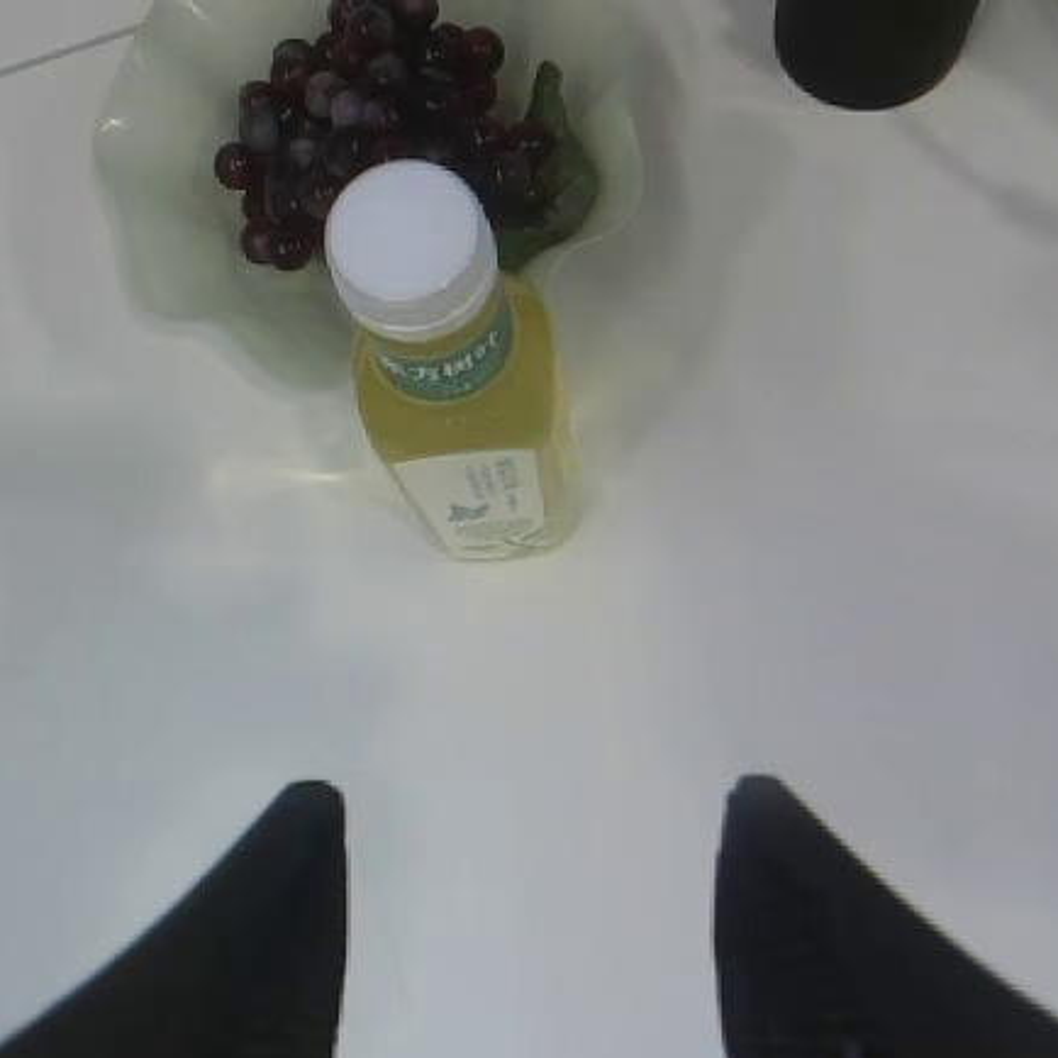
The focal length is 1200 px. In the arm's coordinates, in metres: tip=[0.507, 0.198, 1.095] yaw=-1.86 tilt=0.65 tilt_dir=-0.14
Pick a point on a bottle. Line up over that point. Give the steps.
Bottle: pixel (464, 413)
Where the gripper would land: (611, 875)
Gap right in the image: about -0.036 m
Gap up in the image: about 0.125 m
Image right, in the arm's axes = (cos(yaw), sin(yaw)) = (cos(-1.86), sin(-1.86)) = (-0.285, -0.958)
Image up, in the arm's axes = (-sin(yaw), cos(yaw)) = (0.958, -0.285)
Move = gap right * image right + gap up * image up = -0.036 * (-0.285, -0.958) + 0.125 * (0.958, -0.285) = (0.130, -0.001) m
Goal = tip + move = (0.507, 0.198) + (0.130, -0.001) = (0.637, 0.197) m
Distance to move = sqrt(0.130^2 + (-0.001)^2) = 0.130 m
Already lined up (within 0.02 m)? 0.130 >= 0.02, so no
